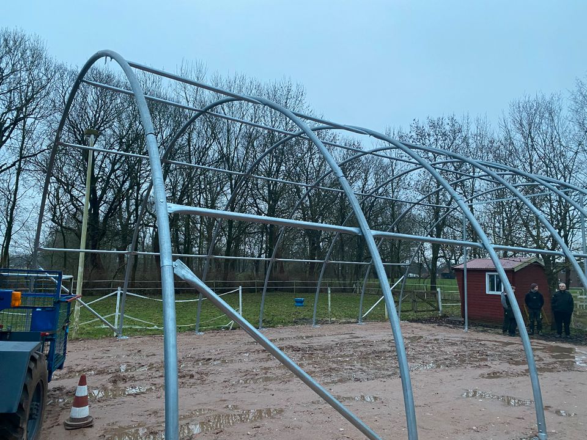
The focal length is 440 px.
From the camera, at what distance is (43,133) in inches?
779

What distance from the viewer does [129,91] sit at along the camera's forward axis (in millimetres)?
5500

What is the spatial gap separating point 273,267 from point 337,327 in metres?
14.1

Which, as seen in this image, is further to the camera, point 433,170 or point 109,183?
point 109,183

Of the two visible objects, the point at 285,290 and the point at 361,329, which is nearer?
the point at 361,329

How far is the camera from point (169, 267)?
283 centimetres

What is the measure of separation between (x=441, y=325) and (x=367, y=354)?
5.90 meters

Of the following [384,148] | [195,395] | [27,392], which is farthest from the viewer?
[384,148]

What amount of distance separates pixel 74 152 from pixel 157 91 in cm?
477

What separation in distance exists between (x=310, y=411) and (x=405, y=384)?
232 centimetres

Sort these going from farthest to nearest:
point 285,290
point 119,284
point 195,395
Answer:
point 285,290, point 119,284, point 195,395

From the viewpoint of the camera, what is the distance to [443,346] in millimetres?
10125

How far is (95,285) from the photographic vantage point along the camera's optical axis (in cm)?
1861

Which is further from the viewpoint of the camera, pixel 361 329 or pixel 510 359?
pixel 361 329

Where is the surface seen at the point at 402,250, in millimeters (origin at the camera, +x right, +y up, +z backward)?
(7176, -1990, -29156)

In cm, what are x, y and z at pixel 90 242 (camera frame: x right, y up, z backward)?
(-1013, -114, -2209)

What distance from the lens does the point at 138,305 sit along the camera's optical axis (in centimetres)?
1850

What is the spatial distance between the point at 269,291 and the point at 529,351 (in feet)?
65.6

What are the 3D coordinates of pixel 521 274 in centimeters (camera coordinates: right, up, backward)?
(723, -173, -1403)

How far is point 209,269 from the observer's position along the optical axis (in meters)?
22.9

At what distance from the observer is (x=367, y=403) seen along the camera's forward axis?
5730 mm

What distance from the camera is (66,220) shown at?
2219 centimetres

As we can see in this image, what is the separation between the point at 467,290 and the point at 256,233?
14.0 metres
